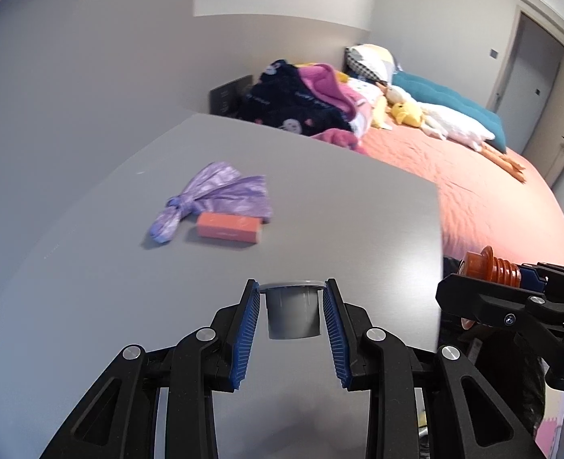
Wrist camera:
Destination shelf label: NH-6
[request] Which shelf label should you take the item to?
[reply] Shelf NH-6
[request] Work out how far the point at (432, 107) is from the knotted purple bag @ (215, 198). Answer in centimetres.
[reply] My estimate is 158.7 cm.
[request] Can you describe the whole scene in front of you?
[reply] A grey tabletop fills most of the view, with a purple knotted cloth, an orange block and a grey cup-like object on it. Behind it is a bed with a pink cover, piled with plush toys, pillows and blankets. Black gripper parts with blue fingertips reach in from the bottom of the view.
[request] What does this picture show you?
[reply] It shows a robot gripper over a plain grey surface with a few small objects on it, and a bed with soft toys in the background.
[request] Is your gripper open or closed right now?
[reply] My gripper is partly open, with its two blue-tipped fingers on either side of a grey cup-like object.
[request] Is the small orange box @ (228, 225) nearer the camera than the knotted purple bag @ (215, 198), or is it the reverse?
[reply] The small orange box.
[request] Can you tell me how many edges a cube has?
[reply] A cube has twelve edges.
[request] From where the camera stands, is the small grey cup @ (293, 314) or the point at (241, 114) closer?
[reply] The closer one is the small grey cup @ (293, 314).
